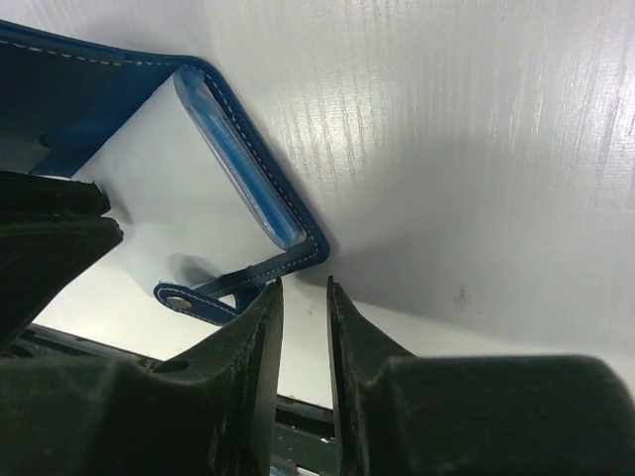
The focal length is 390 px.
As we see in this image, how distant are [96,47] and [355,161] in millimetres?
75

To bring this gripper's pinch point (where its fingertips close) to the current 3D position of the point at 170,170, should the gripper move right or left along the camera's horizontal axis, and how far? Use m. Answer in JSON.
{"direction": "left", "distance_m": 0.051}

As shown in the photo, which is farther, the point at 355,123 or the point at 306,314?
the point at 306,314

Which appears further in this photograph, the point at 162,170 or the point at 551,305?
the point at 162,170

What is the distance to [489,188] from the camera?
0.349ft

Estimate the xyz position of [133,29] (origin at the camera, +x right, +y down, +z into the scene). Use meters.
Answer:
(-0.061, -0.069, 0.126)

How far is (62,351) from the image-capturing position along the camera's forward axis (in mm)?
318

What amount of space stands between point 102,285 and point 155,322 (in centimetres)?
3.9

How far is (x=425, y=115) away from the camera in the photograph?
4.05 inches

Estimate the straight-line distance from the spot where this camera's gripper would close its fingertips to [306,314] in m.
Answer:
0.022

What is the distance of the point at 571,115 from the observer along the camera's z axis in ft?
0.293

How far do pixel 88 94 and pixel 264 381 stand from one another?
0.315 feet

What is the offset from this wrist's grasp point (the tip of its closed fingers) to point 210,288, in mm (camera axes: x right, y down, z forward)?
(-41, 1, 18)

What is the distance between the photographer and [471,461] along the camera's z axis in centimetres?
2.9

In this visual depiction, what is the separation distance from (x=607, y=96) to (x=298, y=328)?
136mm

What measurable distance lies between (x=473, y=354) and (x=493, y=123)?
8.4 cm

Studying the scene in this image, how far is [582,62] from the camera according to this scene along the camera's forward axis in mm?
83

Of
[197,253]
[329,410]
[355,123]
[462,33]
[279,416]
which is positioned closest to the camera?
[462,33]

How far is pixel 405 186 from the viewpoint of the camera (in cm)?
11.6

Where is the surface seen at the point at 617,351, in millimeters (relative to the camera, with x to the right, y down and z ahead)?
(90, 34, 116)

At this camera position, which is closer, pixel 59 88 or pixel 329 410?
pixel 59 88

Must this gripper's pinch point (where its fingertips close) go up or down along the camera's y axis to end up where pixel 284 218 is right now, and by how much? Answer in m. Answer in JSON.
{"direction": "up", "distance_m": 0.027}

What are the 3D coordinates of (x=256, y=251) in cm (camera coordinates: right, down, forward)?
(-2.4, 0.4, 14.9)

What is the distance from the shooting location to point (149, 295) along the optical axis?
0.211 meters

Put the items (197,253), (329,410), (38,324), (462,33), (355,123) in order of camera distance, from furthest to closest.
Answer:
1. (38,324)
2. (329,410)
3. (197,253)
4. (355,123)
5. (462,33)

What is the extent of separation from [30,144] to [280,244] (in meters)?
0.089

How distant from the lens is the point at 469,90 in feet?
0.313
